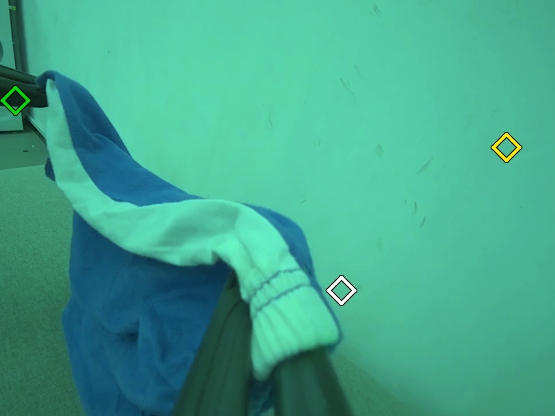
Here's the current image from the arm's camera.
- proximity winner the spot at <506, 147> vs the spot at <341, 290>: The spot at <506, 147>
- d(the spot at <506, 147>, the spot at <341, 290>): 303 mm
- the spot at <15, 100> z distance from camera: 200 mm
